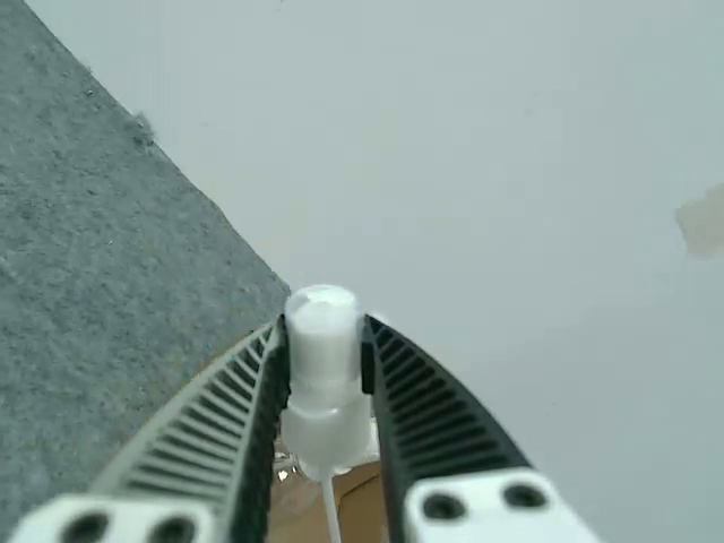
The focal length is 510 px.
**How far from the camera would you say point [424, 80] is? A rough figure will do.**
47 centimetres

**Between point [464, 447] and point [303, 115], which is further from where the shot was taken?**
point [303, 115]

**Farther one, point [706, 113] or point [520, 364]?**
point [520, 364]

